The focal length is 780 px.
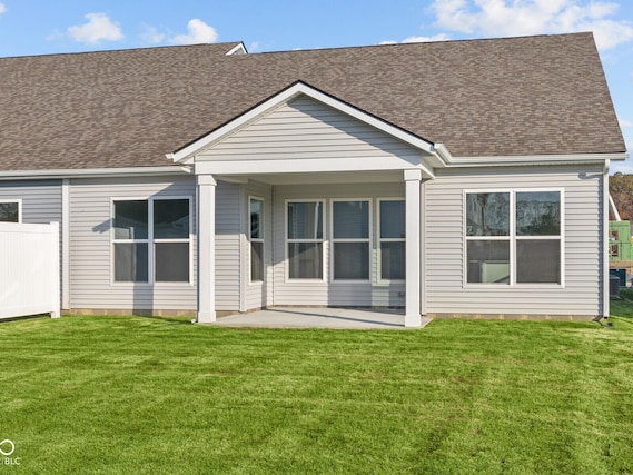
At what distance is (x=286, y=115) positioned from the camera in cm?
1299

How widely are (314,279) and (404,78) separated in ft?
16.5

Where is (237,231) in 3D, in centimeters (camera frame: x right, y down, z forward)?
(-152, -11, 1506)

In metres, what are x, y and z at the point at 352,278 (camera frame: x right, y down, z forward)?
(0.72, 0.83, 15.80)

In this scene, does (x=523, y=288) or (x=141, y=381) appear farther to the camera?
(x=523, y=288)

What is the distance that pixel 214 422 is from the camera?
22.7ft

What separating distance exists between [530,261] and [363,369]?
5.86 meters

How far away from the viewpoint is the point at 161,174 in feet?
49.6

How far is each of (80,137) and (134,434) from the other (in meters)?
11.5

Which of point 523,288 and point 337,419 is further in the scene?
point 523,288

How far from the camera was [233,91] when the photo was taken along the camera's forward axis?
58.6ft

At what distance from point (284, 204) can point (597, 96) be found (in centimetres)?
658

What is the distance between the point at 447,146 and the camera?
14.3 metres

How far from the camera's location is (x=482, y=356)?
9964 millimetres

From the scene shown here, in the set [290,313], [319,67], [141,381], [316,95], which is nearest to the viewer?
[141,381]

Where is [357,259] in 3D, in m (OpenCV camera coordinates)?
(0.83, 0.45, 15.80)

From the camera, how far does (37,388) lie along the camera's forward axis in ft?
27.3

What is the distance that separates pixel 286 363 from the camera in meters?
9.63

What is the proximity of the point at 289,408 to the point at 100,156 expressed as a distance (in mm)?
9863

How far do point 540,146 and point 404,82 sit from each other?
4.30 m

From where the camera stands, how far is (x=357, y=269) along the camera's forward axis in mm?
15780

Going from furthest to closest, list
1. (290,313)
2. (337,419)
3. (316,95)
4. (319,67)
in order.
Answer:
(319,67) → (290,313) → (316,95) → (337,419)

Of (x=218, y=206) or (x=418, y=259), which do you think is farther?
(x=218, y=206)
